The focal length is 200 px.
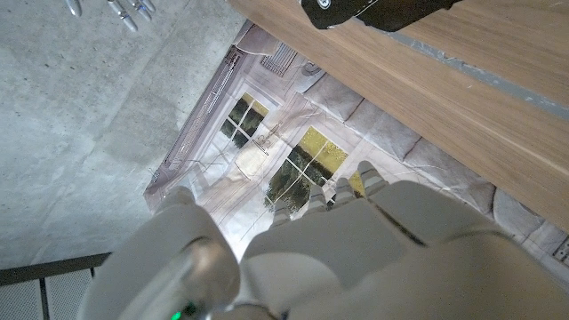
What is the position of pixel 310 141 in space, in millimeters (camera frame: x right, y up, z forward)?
(98, 70, 636)

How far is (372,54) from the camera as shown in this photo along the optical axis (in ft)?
1.332

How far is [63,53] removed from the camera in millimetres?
643

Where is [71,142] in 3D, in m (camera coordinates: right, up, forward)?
(-0.847, 0.084, 0.804)

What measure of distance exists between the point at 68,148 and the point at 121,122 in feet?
0.678

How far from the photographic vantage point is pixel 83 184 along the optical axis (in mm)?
932

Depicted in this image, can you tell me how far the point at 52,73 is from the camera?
65.3cm

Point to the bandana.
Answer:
(373, 13)

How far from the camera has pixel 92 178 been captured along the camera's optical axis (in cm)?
94.2

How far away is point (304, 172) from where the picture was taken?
61.8 cm

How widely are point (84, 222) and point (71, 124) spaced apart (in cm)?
56.8

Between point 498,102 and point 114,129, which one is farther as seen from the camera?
point 114,129

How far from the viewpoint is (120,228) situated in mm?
1237

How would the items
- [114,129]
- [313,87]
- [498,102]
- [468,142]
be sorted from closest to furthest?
[498,102], [468,142], [313,87], [114,129]

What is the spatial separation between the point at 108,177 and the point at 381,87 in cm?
123.9

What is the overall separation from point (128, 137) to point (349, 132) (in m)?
0.985

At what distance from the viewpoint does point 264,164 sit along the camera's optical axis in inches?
27.18

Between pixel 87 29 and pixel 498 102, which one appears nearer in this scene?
pixel 498 102
